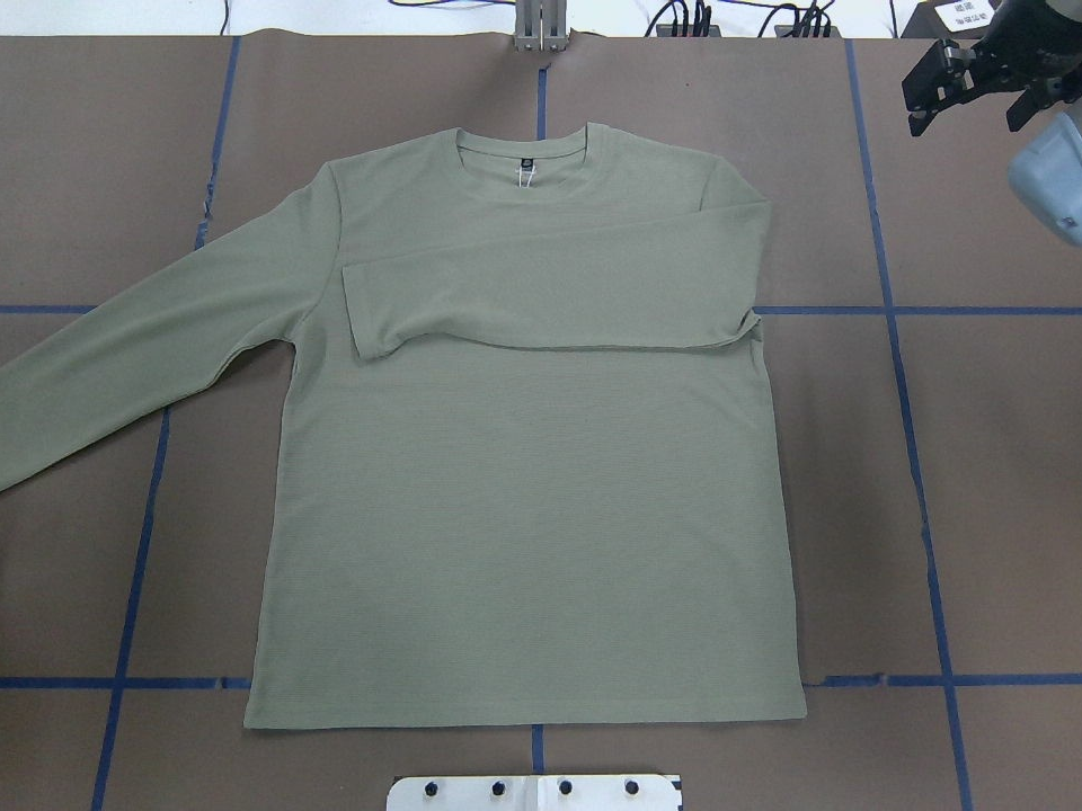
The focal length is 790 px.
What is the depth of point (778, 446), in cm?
84.3
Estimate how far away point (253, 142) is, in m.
0.97
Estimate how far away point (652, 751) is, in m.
0.74
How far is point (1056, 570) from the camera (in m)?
0.80
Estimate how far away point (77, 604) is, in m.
0.77
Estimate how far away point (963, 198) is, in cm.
95.3
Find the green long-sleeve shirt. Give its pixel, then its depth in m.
(520, 452), 0.834 m
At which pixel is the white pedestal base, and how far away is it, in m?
(406, 793), 0.709 m
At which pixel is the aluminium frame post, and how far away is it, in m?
(540, 25), 0.997 m
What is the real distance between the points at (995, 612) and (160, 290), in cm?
95.9
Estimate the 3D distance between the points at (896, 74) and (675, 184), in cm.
34.5
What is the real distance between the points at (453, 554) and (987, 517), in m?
0.55
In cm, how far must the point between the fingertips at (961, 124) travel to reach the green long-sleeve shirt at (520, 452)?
52.5
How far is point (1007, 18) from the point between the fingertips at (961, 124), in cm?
14.2
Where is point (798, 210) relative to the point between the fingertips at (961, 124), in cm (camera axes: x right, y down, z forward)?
-8.2, 2.3, 22.4
